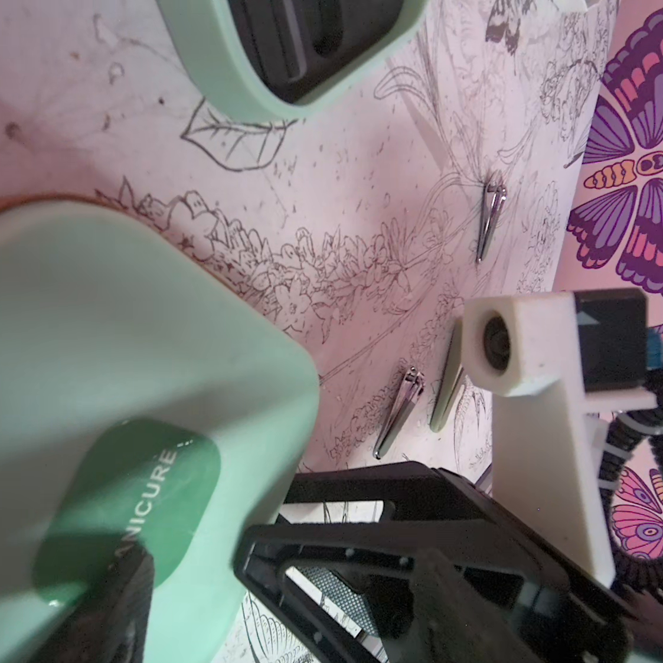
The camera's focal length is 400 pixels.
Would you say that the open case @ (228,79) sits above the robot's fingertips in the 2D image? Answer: Yes.
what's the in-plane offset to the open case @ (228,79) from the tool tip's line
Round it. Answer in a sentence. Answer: To face the open case @ (228,79) head-on, the hand should translate 1 centimeter to the left and 10 centimeters up.
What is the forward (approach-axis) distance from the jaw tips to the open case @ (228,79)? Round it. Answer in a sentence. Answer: Looking down the gripper's axis, the fingertips are behind the open case @ (228,79) by 5 centimeters.
